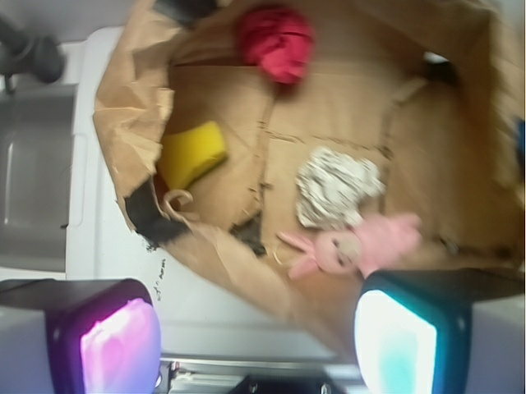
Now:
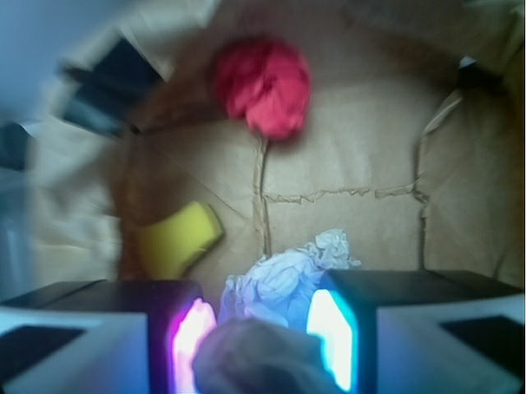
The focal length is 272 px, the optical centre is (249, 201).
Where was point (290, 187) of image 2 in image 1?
[288, 129]
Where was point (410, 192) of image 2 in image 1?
[380, 149]
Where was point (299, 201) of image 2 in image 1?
[294, 141]
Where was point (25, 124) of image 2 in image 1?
[59, 44]
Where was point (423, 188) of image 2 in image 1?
[391, 147]
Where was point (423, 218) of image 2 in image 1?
[388, 171]
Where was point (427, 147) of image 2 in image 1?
[398, 115]
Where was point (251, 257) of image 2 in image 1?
[249, 178]
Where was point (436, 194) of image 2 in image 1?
[400, 155]
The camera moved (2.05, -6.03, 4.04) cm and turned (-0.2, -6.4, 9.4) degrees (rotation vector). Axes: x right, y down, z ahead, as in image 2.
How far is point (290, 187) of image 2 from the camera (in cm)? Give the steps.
Same point in image 1: (288, 129)
Lens distortion: small
Corrected for the turn = (288, 129) rotated by (0.2, 6.4, -9.4) degrees = (307, 118)
Shift in y = 118 - 187 = -69 px
Pixels from centre = 118 - 201 = -83 px
Depth = (focal length × move down - pixels from centre × move ahead) / shift = (272 × (-6.03) - (-83) × 4.04) / (-69) = (-1640.16 - (-335.32)) / (-69) = -1304.84 / (-69) = 18.9 cm
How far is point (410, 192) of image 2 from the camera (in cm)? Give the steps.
Same point in image 1: (380, 149)
Lens distortion: small
Corrected for the turn = (380, 149) rotated by (0.2, 6.4, -9.4) degrees = (408, 120)
Shift in y = 120 - 192 = -72 px
Pixels from centre = 120 - 201 = -81 px
Depth = (focal length × move down - pixels from centre × move ahead) / shift = (272 × (-6.03) - (-81) × 4.04) / (-72) = (-1640.16 - (-327.24)) / (-72) = -1312.92 / (-72) = 18.2 cm
